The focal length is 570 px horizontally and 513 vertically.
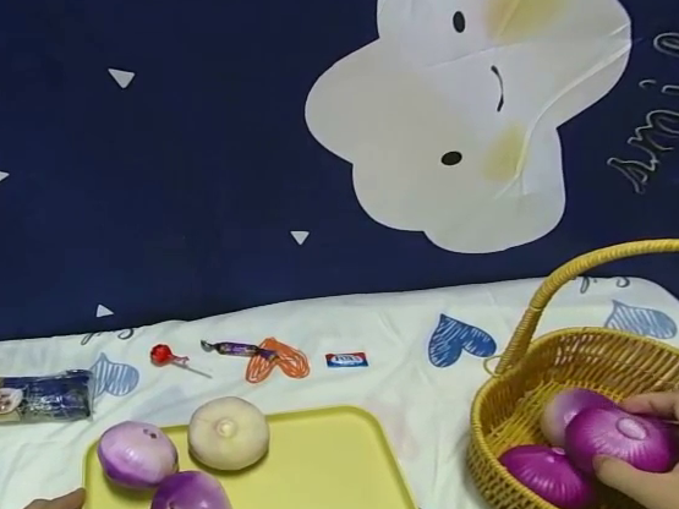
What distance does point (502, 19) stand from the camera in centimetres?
58.5

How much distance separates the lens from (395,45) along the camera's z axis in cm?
51.8

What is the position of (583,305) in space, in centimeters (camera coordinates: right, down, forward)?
(28.1, 7.4, 79.4)

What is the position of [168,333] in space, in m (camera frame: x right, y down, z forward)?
(-0.208, 0.107, 0.682)

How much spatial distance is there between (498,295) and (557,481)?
0.313 meters

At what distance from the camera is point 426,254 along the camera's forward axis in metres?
0.748

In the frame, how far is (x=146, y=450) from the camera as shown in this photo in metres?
0.481

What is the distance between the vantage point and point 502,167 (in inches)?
25.70

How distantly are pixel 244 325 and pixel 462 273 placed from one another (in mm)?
282

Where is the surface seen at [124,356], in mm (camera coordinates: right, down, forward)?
(-251, 133, 637)

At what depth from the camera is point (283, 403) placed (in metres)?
0.608

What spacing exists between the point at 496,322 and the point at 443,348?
82 millimetres

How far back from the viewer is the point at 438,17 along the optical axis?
532 millimetres

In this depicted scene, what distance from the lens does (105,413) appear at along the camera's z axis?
0.565 meters

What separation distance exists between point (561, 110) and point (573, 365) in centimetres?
28.6

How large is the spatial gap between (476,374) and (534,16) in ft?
1.254

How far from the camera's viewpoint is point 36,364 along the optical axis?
609 mm

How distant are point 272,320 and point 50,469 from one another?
0.333 meters
